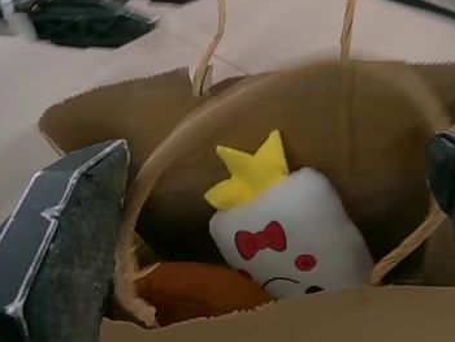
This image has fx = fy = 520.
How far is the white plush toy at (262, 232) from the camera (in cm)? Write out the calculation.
True size ≈ 6.3 cm
Edge pixels: (224, 255), (334, 190)
Size in pixels = √((334 - 224)² + (255 - 190)²) = 128 px
Distance = focal length × true size / size in pixels = 520 × 6.3 / 128 = 25.6 cm
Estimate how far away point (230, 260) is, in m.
0.254
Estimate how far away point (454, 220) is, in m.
0.097
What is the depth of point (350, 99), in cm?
22.0
